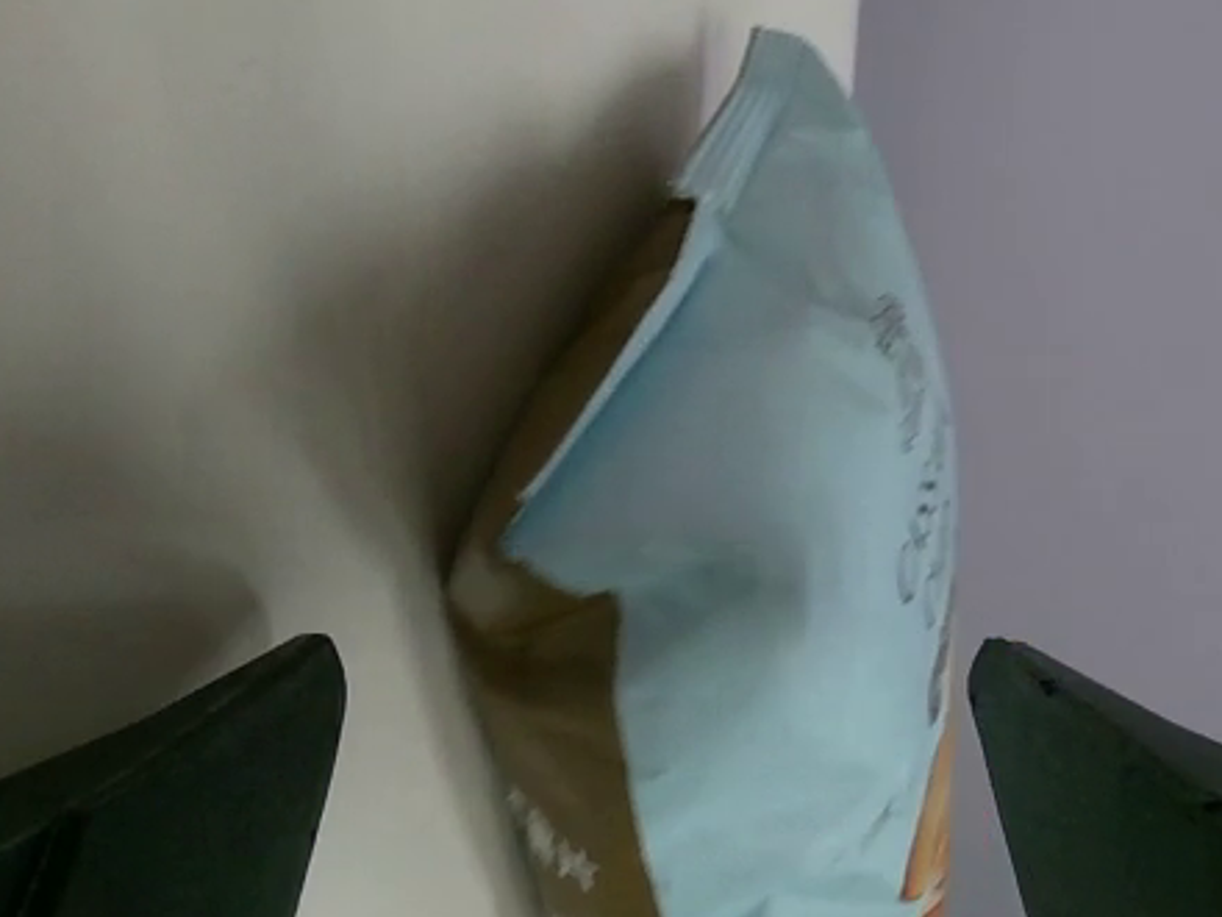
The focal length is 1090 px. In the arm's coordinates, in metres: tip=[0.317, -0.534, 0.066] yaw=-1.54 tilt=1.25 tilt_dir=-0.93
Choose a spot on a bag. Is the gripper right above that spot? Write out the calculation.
Bag: at (706, 565)
Where the gripper would land: (339, 615)
Offset right in the image ≈ 0.010 m
Offset up in the image ≈ 0.013 m
Image right, in the arm's axes = (cos(yaw), sin(yaw)) = (cos(-1.54), sin(-1.54)) = (0.031, -1.000)
Image up, in the arm's axes = (-sin(yaw), cos(yaw)) = (1.000, 0.031)
Move = offset right · image right + offset up · image up = 0.010 · (0.031, -1.000) + 0.013 · (1.000, 0.031) = (0.013, -0.010) m
New position = tip + move = (0.317, -0.534) + (0.013, -0.010) = (0.330, -0.544) m
Distance to move = √(0.013² + (-0.010)²) = 0.016 m
Lined up (within 0.02 m)? 0.016 < 0.02, so yes
